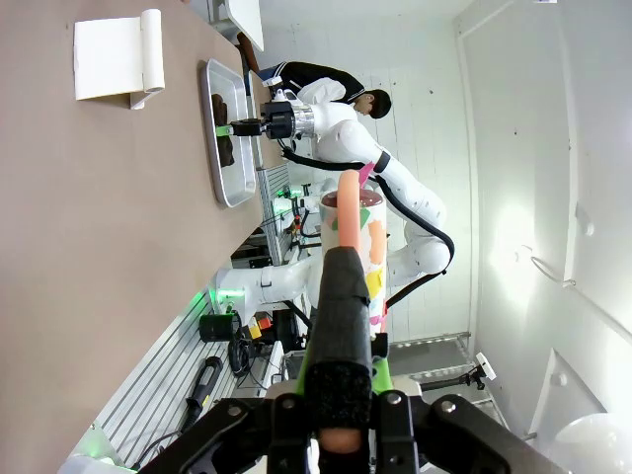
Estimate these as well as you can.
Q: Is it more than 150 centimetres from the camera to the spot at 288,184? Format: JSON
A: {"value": true}
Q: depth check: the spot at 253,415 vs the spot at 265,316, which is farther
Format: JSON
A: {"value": "spot at 265,316"}
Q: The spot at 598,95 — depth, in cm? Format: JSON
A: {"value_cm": 150}
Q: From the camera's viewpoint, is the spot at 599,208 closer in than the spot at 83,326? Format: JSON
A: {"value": false}
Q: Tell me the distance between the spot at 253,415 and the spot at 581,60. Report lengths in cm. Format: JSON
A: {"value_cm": 252}
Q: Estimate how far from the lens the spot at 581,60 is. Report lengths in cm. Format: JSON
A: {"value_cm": 157}
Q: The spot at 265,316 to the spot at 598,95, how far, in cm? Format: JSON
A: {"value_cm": 218}
